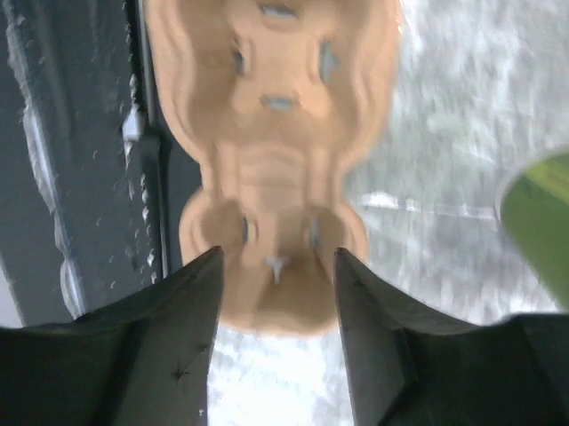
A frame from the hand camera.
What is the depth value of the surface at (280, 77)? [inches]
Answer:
7.6 inches
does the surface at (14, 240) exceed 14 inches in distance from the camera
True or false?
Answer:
false
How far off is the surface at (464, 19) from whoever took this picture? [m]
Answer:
0.177 metres
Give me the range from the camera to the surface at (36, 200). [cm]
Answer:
23.4 centimetres
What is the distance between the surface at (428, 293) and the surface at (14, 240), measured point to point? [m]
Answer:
0.303 metres
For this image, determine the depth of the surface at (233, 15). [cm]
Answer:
17.7 centimetres
